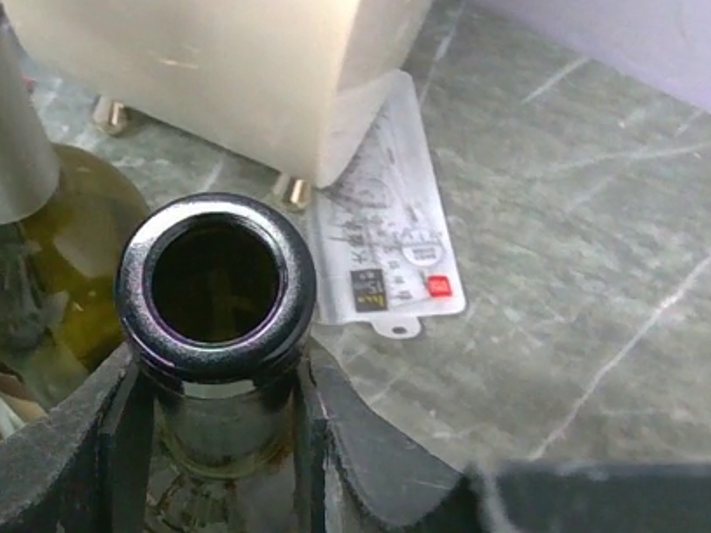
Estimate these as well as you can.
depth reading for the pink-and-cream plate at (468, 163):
no pink-and-cream plate in this image
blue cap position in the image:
no blue cap visible
wine bottle position in the image:
(215, 458)
